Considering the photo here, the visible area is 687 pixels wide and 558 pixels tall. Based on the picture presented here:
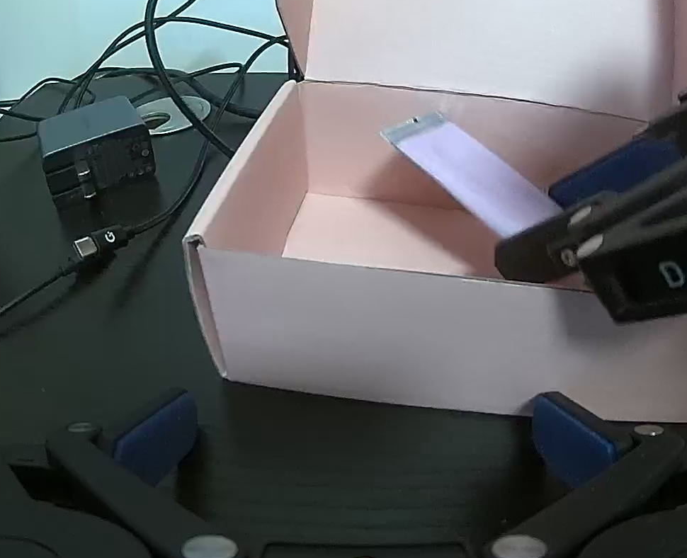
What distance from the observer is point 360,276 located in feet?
0.41

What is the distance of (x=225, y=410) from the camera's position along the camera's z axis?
0.525 feet

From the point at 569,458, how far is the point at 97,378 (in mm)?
148

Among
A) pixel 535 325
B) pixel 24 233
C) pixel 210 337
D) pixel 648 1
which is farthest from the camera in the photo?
pixel 24 233

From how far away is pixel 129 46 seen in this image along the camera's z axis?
395 millimetres

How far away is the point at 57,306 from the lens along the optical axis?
0.19 meters

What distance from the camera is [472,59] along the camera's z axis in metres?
0.20

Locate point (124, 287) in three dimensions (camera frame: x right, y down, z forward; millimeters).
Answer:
(-88, 4, 202)

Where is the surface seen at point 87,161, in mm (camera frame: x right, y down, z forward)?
(-128, -58, 238)

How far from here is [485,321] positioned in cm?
12.7

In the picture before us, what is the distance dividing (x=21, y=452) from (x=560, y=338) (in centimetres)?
12.6

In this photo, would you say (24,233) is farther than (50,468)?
Yes

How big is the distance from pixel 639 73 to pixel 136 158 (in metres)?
0.24

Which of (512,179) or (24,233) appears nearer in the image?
(512,179)

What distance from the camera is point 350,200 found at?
0.805 ft

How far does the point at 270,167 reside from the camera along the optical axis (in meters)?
0.18

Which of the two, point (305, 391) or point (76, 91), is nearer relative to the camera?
point (305, 391)

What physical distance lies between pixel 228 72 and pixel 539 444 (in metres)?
0.36

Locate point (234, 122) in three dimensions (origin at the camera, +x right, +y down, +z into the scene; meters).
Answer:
(-0.069, -0.097, 0.316)

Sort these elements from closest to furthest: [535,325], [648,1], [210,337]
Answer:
[535,325] < [210,337] < [648,1]

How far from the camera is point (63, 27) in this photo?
389mm

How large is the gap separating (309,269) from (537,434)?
75 mm

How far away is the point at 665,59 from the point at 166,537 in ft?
0.78
